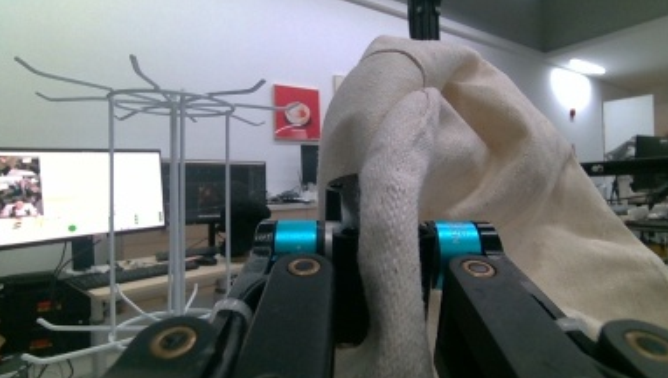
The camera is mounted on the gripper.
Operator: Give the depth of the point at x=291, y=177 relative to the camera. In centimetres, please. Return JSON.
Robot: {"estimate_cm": 349.8}
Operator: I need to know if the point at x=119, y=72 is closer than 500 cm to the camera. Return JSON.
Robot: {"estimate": true}
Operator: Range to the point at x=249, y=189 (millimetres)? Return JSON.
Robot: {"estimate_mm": 2037}
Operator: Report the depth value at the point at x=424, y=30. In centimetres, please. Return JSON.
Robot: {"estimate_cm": 147.1}
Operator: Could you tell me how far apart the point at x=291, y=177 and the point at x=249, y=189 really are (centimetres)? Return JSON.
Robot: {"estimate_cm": 146.7}
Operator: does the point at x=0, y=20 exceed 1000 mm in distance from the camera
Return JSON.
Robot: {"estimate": true}
